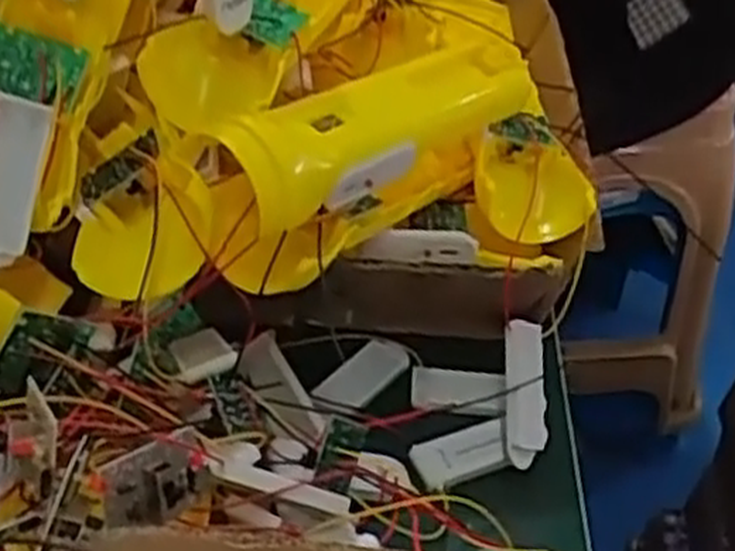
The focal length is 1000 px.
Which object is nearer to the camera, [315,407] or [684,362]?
[315,407]

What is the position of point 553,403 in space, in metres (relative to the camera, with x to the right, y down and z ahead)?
(0.079, 0.055, 0.427)

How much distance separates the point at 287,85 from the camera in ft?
1.389

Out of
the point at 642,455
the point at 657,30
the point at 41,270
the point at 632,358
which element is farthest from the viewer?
the point at 642,455

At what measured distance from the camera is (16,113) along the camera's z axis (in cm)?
33.8

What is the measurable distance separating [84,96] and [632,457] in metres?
1.119

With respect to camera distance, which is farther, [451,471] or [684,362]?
[684,362]

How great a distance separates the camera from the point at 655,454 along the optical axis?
1.324 metres

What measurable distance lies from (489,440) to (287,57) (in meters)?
0.177

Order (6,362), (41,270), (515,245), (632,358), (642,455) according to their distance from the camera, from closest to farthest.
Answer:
1. (6,362)
2. (41,270)
3. (515,245)
4. (632,358)
5. (642,455)

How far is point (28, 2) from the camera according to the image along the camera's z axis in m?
0.362

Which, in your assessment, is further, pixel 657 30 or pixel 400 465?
pixel 657 30

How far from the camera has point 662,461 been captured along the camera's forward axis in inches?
52.34

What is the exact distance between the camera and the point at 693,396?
1.306 metres

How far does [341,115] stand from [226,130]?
0.054 metres

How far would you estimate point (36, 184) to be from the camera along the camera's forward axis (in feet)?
1.129

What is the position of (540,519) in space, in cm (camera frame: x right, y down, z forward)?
(6.7, 9.5, 39.0)

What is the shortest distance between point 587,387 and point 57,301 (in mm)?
955

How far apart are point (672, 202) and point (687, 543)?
1.201ft

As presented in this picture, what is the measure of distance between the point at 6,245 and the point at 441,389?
19.4cm

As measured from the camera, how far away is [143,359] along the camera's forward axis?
1.153ft

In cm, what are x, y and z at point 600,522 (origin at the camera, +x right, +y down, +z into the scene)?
(31.6, 33.5, 136.0)

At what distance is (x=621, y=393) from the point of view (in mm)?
1238
